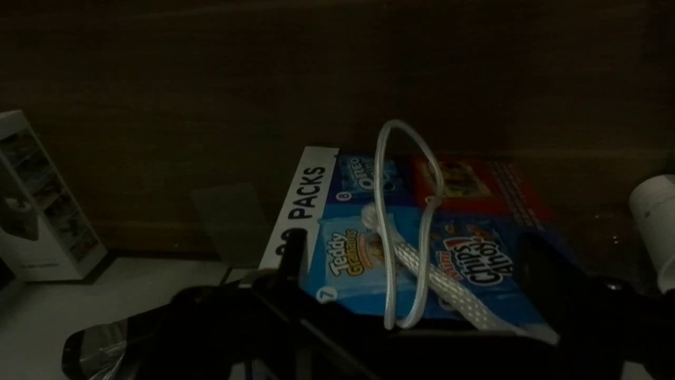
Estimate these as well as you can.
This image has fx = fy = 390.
Pick the nearer of the spot at [377, 225] and the spot at [192, 261]. Tell me briefly.
Looks like the spot at [377, 225].
Give me the depth of the spot at [334, 89]. Tell me briefly.
41.3 cm or so.
Work out how far the spot at [362, 305] is from the camera's viewpoint. Tell me briefly.
Close to 25.0 cm.
